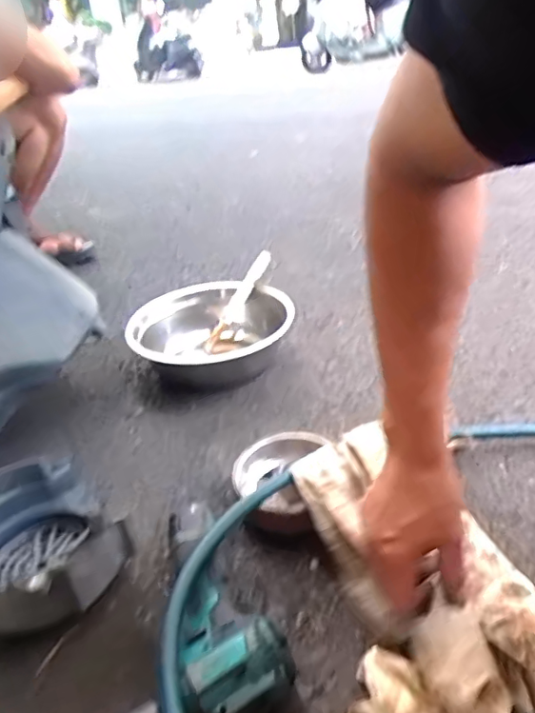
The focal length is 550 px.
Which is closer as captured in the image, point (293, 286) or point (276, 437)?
point (276, 437)

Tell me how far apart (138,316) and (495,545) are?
24.49 inches

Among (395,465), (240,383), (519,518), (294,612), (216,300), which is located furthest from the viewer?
(216,300)

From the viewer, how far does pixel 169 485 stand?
664 mm

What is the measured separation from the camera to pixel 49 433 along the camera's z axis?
0.758 metres

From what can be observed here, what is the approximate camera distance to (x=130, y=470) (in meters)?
0.692

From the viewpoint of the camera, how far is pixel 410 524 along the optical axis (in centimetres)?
42.7

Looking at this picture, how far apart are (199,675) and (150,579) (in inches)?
6.28

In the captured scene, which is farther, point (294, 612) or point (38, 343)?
point (38, 343)

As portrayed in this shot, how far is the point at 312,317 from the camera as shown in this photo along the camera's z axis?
0.984 metres

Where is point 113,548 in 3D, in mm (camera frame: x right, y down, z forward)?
(-137, 171, 494)

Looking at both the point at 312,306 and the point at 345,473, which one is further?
the point at 312,306

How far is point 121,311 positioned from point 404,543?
0.804m

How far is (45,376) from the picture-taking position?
27.05 inches

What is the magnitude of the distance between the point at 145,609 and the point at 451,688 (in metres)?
0.276

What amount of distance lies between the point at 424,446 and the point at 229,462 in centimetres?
31.3

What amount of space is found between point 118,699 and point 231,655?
0.121 metres

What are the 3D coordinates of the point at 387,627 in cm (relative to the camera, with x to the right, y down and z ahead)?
(10.2, 23.1, 47.1)

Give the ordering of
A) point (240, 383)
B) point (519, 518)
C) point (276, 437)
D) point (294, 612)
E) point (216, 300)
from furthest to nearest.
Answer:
point (216, 300) > point (240, 383) > point (276, 437) > point (519, 518) > point (294, 612)

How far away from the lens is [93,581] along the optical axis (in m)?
0.484

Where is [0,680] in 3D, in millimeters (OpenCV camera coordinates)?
(-223, 271, 464)

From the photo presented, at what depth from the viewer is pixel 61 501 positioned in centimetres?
59.5

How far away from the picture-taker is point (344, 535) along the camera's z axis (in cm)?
51.3
